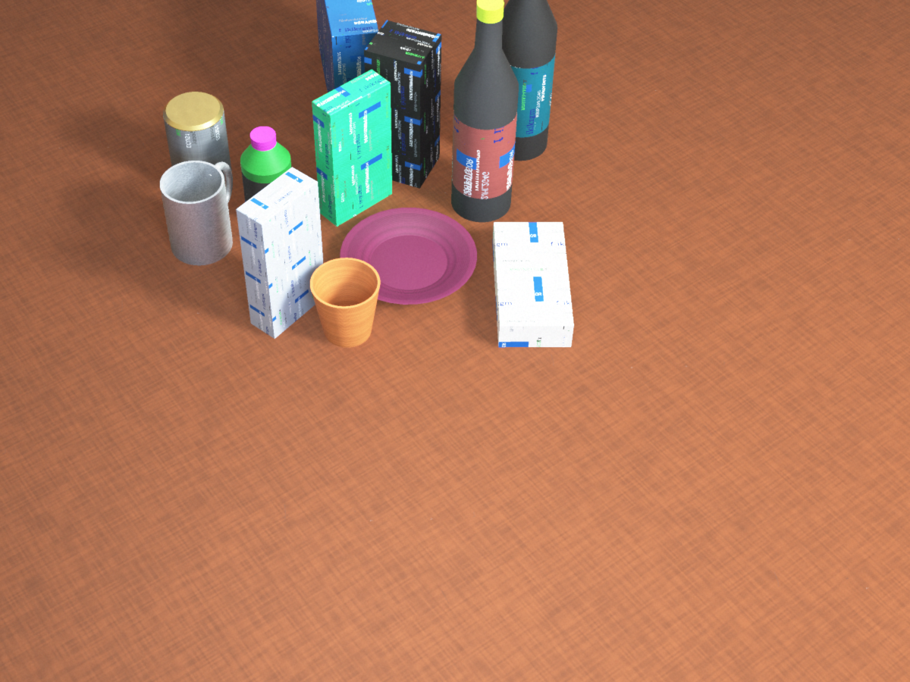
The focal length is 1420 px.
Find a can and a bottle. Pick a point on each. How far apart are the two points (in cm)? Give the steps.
Can: at (196, 129), depth ≈ 172.4 cm
Bottle: at (484, 123), depth ≈ 166.2 cm
Gap across the image ≈ 34.9 cm
Depth gap = 172.4 - 166.2 = 6.2 cm
Distance = sqrt(gap across the image^2 + depth gap^2) = sqrt(34.9^2 + 6.2^2) = 35.4 cm
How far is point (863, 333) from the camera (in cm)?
167.0
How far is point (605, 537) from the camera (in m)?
1.472
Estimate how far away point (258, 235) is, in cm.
152.5
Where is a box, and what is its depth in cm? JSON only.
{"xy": [353, 146], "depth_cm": 170.0}
